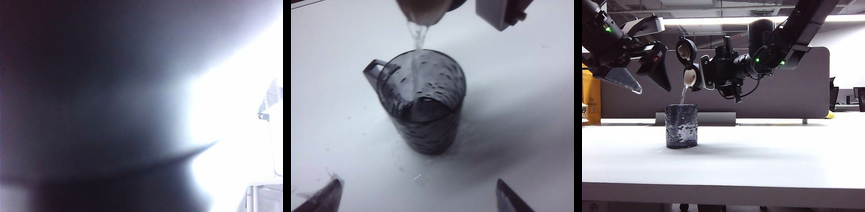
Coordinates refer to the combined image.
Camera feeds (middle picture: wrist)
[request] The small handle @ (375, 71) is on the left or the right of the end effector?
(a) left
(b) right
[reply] a
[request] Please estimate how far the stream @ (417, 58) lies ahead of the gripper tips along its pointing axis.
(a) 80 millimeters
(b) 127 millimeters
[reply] b
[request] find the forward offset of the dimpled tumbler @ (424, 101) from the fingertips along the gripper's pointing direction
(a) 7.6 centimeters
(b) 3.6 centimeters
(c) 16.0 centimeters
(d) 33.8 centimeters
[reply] c
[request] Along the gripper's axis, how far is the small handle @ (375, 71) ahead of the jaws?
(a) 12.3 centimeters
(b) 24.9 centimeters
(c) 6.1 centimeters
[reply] a
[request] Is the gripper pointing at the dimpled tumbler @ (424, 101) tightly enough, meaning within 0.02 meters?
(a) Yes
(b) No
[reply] b
